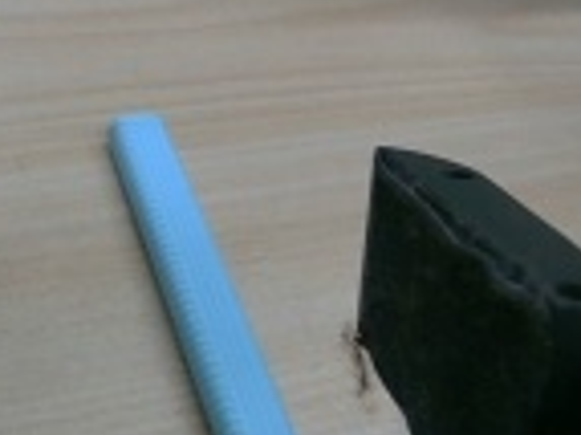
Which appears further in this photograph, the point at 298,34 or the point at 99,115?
the point at 298,34

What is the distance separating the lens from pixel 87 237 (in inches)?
6.23

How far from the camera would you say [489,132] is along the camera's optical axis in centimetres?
22.8

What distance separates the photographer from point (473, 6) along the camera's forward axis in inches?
10.74

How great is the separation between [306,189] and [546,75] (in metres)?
0.099

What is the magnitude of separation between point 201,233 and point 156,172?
1.6 cm

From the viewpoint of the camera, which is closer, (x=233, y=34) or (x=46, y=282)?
(x=46, y=282)

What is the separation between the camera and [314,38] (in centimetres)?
23.1

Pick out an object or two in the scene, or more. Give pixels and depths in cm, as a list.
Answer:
- pen [217, 351]: 14.5 cm

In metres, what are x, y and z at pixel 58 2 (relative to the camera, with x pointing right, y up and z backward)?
(-0.055, 0.052, -0.205)

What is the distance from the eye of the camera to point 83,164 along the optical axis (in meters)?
0.170

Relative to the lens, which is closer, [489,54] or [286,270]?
[286,270]

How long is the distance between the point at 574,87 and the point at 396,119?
64 mm

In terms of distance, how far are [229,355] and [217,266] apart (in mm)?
18

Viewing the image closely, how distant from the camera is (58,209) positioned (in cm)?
16.0

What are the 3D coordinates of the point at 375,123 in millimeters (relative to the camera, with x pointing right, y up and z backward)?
(19, 22, -214)

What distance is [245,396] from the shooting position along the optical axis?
0.463 ft

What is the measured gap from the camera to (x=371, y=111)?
21.7cm
